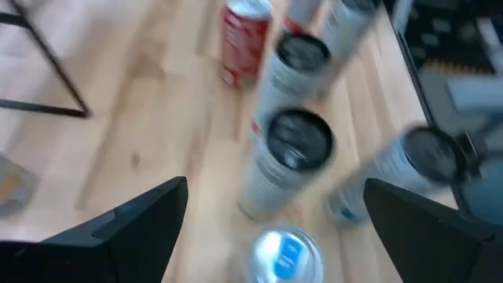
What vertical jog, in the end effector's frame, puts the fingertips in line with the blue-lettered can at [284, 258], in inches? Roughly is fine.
The up/down offset of the blue-lettered can at [284, 258] from the tool axis, in gripper coordinates, is 3 in down.
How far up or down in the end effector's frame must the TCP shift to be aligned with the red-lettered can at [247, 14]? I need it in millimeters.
The gripper's vertical error to the red-lettered can at [247, 14], expressed in its own frame, is 97 mm up.
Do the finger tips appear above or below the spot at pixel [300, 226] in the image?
In the image, the finger tips are above the spot at pixel [300, 226].
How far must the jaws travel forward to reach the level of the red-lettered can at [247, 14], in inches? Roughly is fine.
The fingertips would come level with the red-lettered can at [247, 14] after a forward move of 9 in.
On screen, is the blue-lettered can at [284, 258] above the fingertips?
No.
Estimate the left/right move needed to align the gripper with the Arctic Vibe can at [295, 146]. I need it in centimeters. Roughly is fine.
In the left-right direction, the Arctic Vibe can at [295, 146] is displaced from the claw by 2 cm right.
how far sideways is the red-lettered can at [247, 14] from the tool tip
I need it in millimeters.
The TCP must translate sideways to align with the red-lettered can at [247, 14], by 19 mm left.
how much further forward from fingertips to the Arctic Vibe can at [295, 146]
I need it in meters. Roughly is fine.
Along the gripper's pointing direction, the Arctic Vibe can at [295, 146] lies ahead of the fingertips by 0.07 m.
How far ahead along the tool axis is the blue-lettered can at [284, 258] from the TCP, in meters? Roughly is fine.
Projected onto the approach axis, the distance from the fingertips to the blue-lettered can at [284, 258] comes to 0.03 m.
